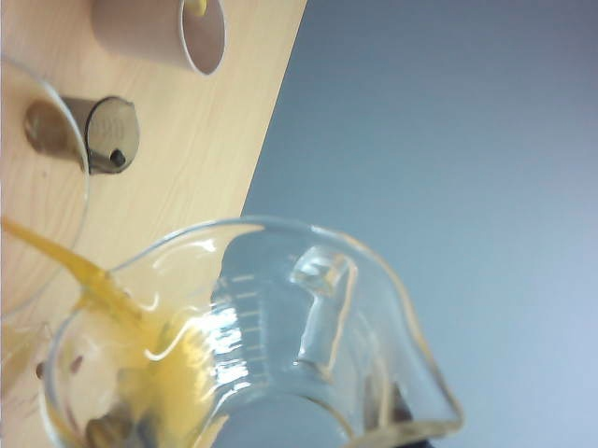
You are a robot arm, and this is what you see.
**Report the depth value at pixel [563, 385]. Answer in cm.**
82.5

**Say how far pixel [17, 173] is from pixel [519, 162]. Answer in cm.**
86.3

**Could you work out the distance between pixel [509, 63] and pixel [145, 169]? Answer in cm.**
79.1

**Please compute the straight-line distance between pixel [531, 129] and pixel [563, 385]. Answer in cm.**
50.9

